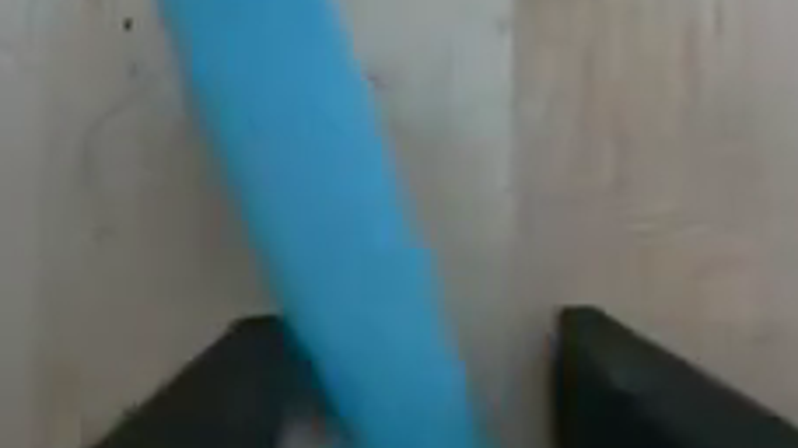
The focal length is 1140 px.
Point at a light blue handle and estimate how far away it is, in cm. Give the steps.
Location: (278, 85)
Endpoints: (308, 357), (439, 307)
Size in the image = sqrt((439 - 308)^2 + (357 - 307)^2) = 140 px
Physical size: about 1.1 cm
Distance from the camera = focal length * physical size / size in the image = 1140 * 1.1 / 140 = 9.0 cm
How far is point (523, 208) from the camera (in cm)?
9.0
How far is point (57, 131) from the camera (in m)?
0.09
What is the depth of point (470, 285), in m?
0.09
